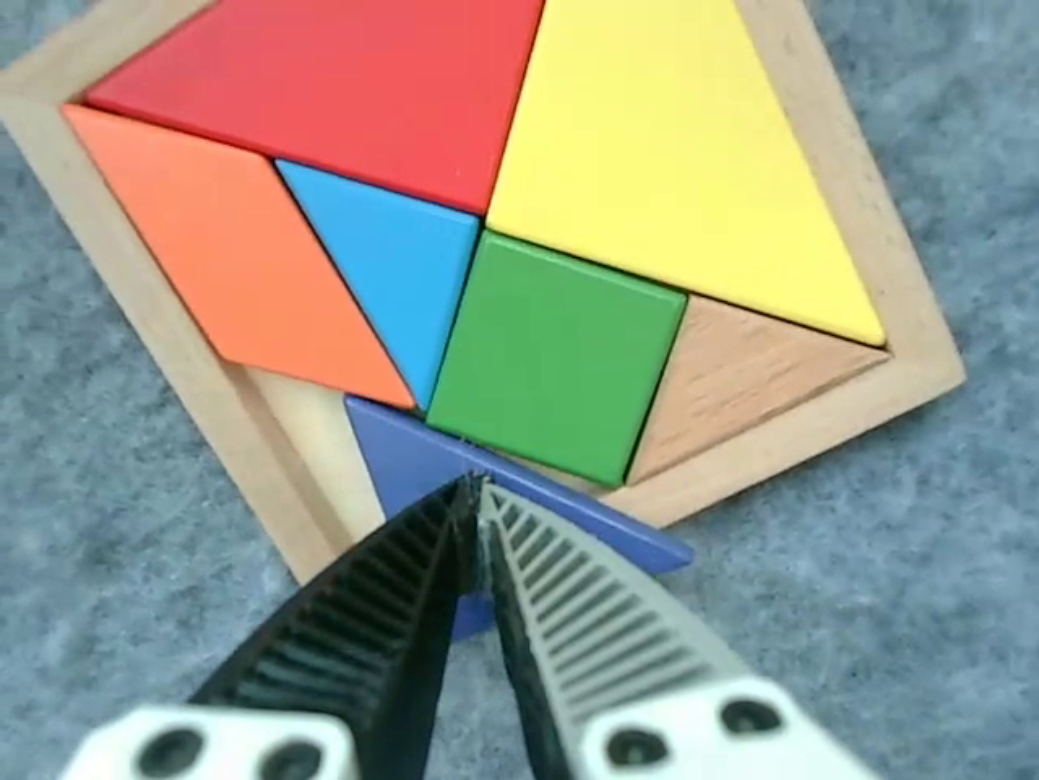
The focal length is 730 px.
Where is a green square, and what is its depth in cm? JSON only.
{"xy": [552, 359], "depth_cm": 12.3}
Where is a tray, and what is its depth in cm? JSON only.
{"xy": [232, 408], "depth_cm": 13.0}
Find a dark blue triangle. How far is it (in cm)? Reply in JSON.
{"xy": [609, 524], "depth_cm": 12.7}
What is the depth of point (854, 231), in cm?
11.7
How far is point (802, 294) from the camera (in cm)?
11.8
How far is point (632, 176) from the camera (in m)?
0.116
